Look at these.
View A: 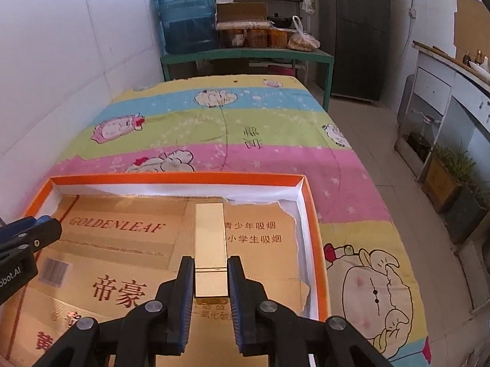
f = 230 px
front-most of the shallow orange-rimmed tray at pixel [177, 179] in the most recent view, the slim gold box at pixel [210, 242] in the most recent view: The slim gold box.
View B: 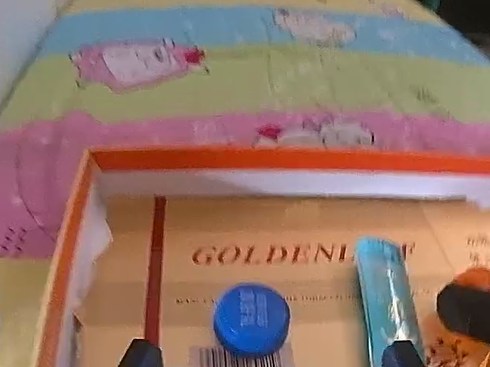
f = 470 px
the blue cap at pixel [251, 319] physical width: 3.0 centimeters.
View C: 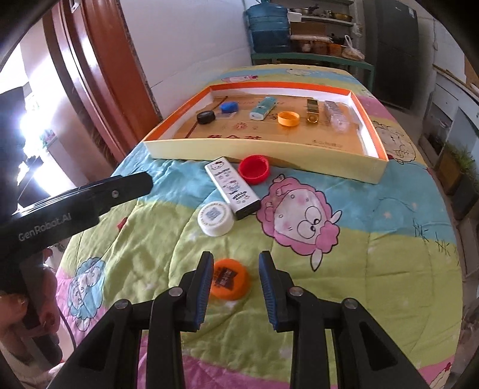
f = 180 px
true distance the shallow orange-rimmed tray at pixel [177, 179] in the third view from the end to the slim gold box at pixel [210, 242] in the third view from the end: 10.7 centimeters.
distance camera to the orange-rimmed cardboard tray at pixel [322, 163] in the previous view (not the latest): 24.8 centimeters.
